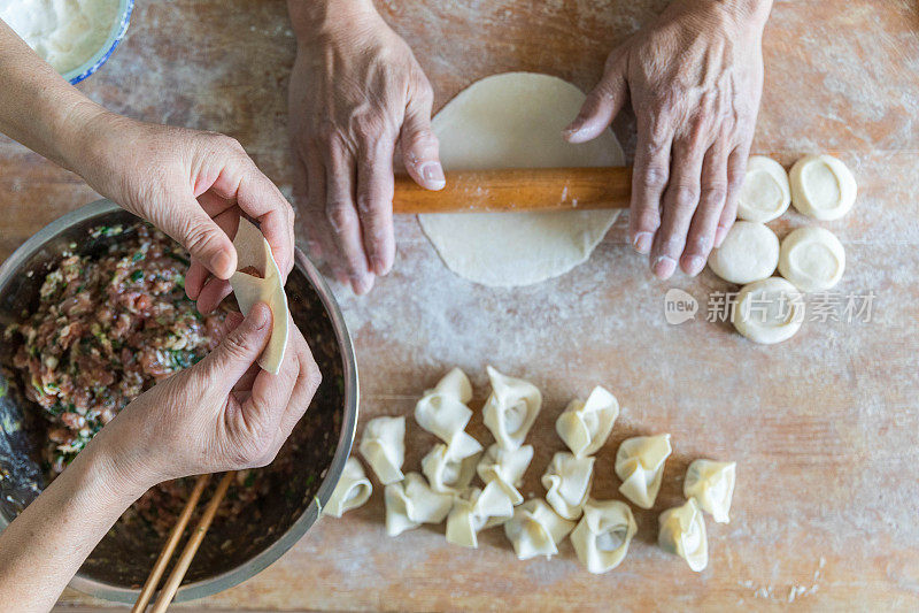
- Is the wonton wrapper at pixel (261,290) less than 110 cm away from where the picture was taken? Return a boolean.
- True
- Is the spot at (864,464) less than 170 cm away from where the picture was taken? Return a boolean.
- True
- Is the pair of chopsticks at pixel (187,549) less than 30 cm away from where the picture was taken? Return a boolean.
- False
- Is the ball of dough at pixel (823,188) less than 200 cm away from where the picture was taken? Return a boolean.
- True
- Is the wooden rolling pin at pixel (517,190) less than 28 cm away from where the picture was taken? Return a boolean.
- False
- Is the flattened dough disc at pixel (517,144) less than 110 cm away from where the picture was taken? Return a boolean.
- True
